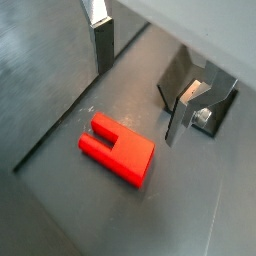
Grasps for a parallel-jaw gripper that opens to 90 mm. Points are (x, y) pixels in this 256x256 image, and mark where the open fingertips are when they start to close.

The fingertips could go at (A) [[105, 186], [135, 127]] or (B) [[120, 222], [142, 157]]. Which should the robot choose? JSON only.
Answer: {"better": "A", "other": "finger_hits_object"}

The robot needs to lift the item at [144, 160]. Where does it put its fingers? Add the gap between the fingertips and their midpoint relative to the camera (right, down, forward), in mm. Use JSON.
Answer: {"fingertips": [[94, 177], [132, 125]], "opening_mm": 87, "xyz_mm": [-15, 23, 236]}

